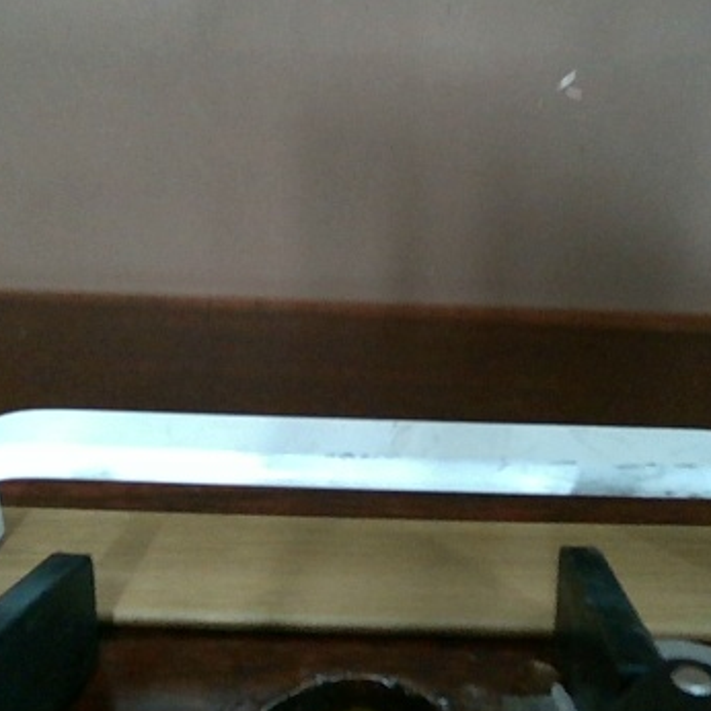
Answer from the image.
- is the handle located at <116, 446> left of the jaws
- yes
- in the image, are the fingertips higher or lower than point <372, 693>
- In the image, the fingertips appear higher than point <372, 693>.
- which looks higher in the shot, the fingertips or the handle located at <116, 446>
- In the shot, the handle located at <116, 446> appears higher than the fingertips.
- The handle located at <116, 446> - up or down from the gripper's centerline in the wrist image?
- Up in the wrist-cam view.
